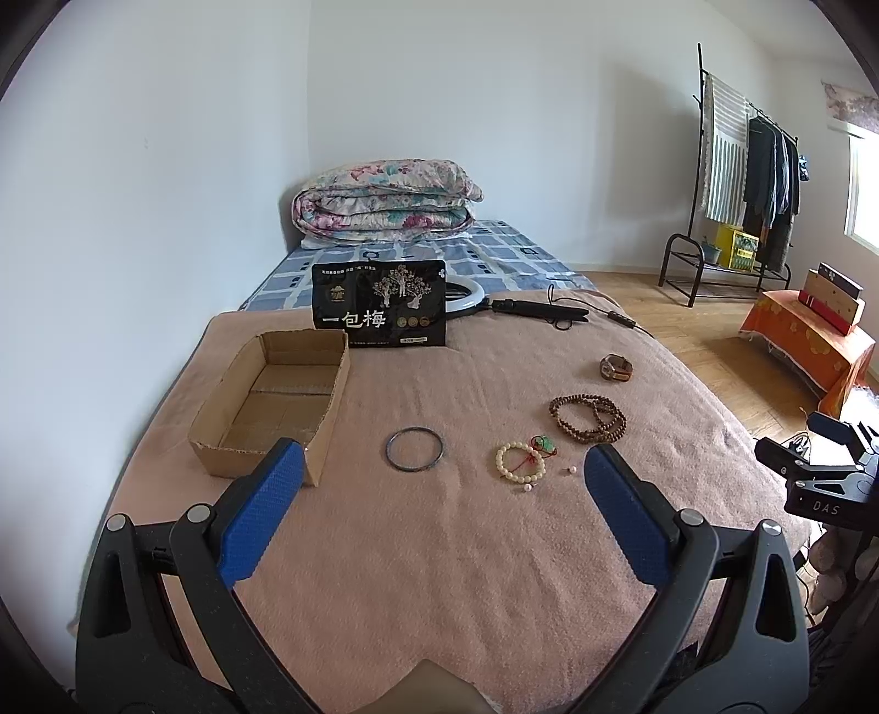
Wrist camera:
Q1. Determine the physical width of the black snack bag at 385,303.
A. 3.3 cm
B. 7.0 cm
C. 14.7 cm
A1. C

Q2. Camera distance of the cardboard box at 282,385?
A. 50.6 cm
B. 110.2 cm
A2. A

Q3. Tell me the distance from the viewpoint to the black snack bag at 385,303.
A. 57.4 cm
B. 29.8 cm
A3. A

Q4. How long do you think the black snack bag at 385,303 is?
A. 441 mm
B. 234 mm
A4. B

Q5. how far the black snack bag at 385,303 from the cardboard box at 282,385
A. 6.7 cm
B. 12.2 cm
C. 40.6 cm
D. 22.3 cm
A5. D

